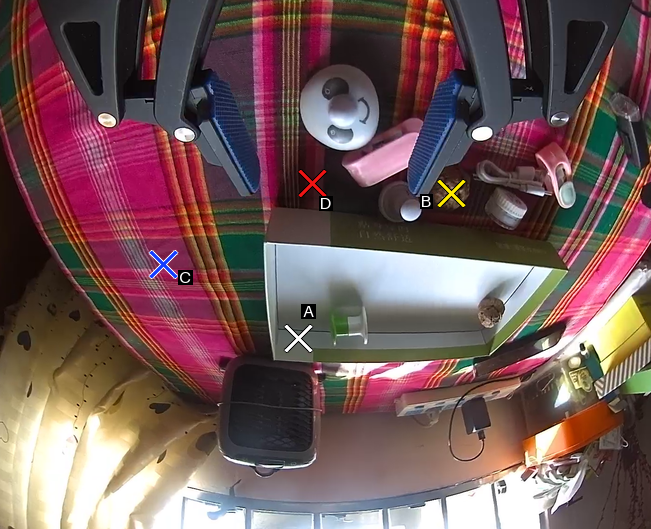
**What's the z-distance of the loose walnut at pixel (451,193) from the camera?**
approx. 14.5 cm

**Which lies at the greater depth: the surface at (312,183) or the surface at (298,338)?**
the surface at (298,338)

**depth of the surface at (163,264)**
approx. 21.4 cm

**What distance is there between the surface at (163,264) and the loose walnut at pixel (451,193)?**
approx. 22.2 cm

